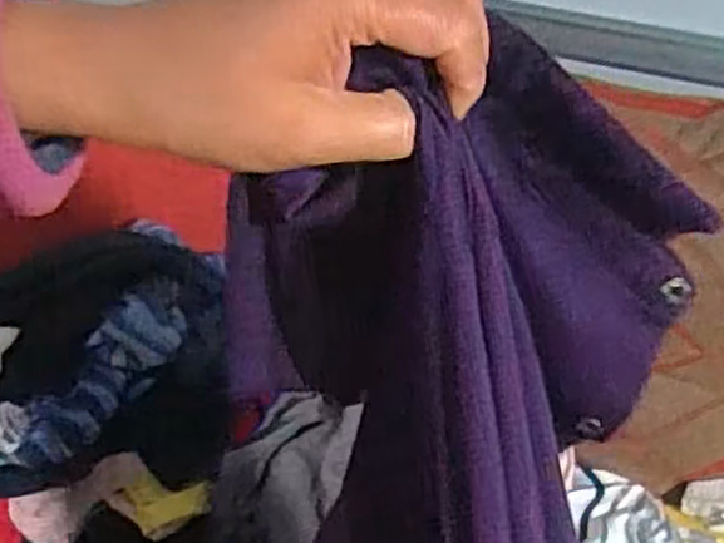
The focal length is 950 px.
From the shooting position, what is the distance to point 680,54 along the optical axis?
44.14 inches

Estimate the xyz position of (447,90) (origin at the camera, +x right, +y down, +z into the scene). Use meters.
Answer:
(0.029, -0.060, 0.323)

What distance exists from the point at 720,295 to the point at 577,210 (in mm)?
701

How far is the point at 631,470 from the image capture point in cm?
114.3

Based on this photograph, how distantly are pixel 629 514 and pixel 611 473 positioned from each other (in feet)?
0.23

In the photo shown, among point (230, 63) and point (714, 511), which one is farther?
point (714, 511)

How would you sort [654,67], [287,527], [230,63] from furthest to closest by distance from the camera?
1. [654,67]
2. [287,527]
3. [230,63]

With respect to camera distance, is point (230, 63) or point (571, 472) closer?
point (230, 63)

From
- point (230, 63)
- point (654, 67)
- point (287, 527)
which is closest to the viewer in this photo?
point (230, 63)

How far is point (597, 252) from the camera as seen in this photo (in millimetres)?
389

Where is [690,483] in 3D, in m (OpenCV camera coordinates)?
(0.399, 0.257, 1.114)

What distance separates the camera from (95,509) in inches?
43.30

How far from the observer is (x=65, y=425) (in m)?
1.03

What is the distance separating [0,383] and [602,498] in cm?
69.3

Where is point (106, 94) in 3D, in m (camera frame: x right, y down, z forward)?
(-0.078, -0.054, 0.308)

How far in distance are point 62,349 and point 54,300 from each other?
86 mm

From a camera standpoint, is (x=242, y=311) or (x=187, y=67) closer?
(x=187, y=67)

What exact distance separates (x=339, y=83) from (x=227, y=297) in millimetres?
817

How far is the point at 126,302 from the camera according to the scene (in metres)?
1.10

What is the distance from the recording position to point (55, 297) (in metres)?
1.14

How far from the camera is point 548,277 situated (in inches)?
15.45

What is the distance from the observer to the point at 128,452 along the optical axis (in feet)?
3.61

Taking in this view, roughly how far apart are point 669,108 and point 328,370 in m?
0.49
